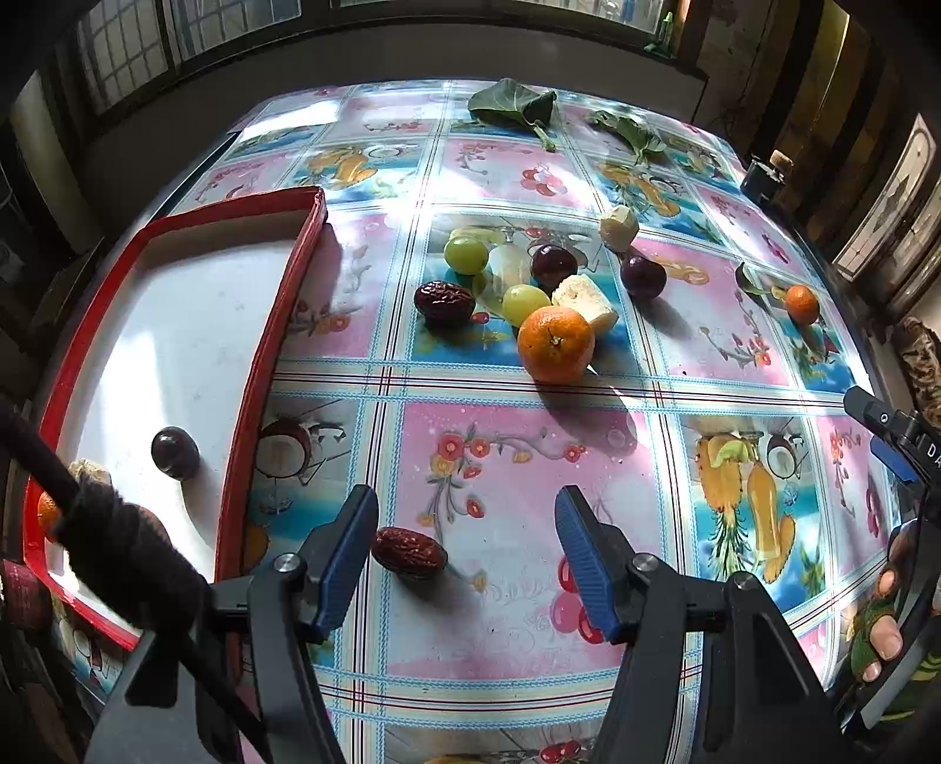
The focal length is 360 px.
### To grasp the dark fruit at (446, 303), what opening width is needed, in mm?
Maybe 31 mm.

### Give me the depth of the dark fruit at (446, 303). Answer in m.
Roughly 0.178 m from the viewpoint.

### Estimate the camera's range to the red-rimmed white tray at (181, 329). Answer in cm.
Its depth is about 18.3 cm.

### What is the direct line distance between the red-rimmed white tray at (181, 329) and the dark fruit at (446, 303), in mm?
179 mm

